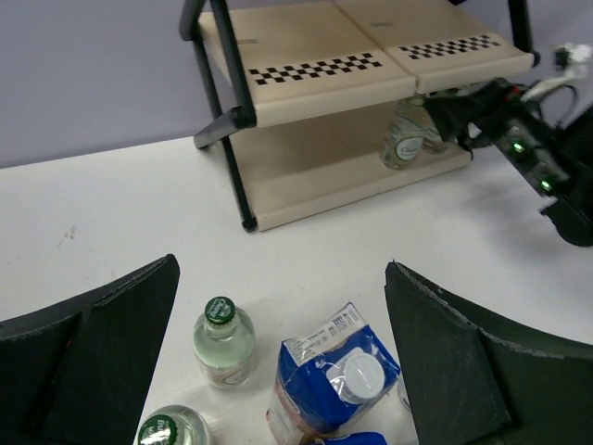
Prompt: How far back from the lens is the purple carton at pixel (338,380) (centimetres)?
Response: 23.6

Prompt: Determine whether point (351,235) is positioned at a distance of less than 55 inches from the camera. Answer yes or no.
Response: Yes.

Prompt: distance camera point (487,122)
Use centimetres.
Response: 47.6

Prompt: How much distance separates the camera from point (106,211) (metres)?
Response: 0.579

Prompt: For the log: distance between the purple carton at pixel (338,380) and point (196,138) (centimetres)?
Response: 53.0

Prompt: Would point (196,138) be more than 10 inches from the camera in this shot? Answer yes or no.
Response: Yes.

